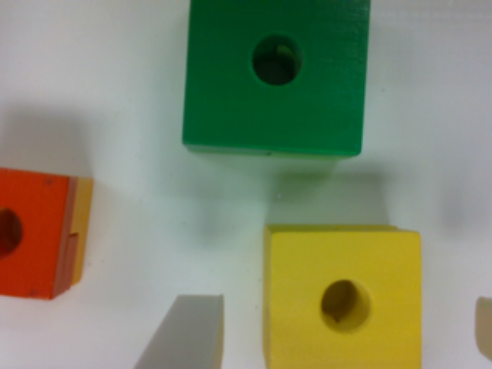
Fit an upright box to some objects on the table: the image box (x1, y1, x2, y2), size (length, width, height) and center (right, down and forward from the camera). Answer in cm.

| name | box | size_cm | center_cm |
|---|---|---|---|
| yellow block | [71, 177, 94, 286] | [3.8, 0.4, 1.5] | [-5.9, 1.7, 17.0] |

